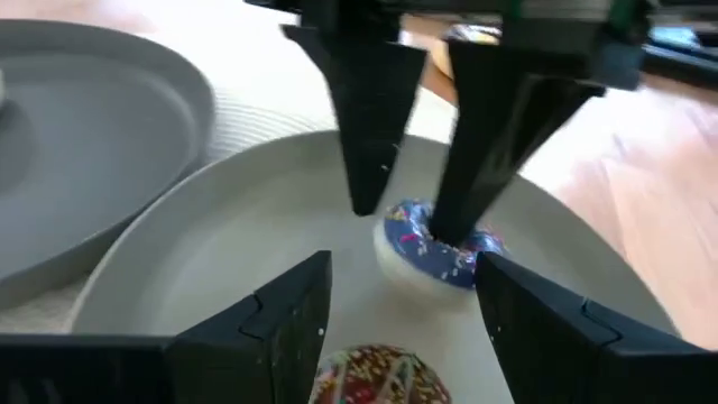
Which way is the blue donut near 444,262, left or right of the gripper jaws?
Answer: right
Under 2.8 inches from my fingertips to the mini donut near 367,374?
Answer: Yes.
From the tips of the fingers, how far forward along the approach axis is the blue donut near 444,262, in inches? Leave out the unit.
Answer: 0.2
